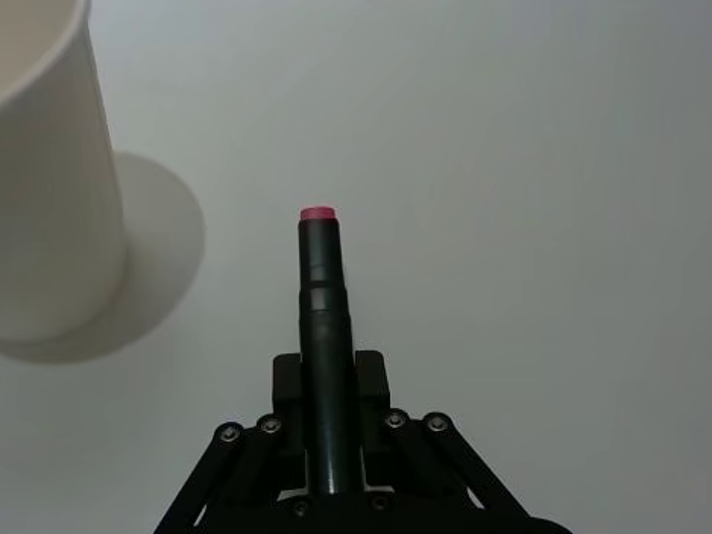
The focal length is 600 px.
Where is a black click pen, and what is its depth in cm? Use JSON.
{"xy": [333, 440], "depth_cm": 15.4}
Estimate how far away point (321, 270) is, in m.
0.177
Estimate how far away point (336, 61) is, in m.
0.310
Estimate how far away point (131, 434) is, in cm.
20.7
